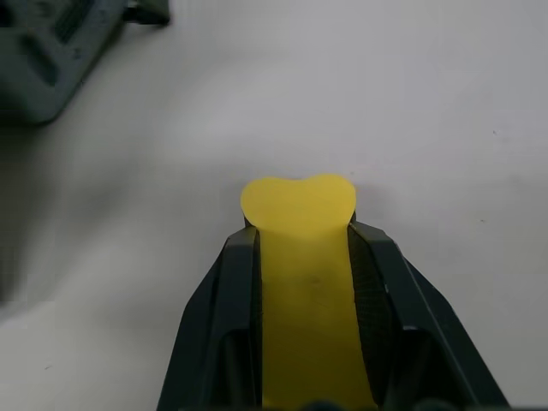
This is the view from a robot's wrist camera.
**Question:** the depth at the eraser at (301, 258)?
**Answer:** ~93 millimeters

**Question:** How far is pixel (123, 43) from where the picture was taken?
**Answer:** ~181 millimeters

**Question:** What's the distance to pixel (69, 23) from the camera position?
**Answer:** ~150 millimeters

**Question:** Pixel (354, 268) and pixel (399, 198): which one is nearer to the camera?
**Answer:** pixel (354, 268)

**Question:** How far off is pixel (267, 231) from whoever took this picture?
**Answer:** ~95 millimeters

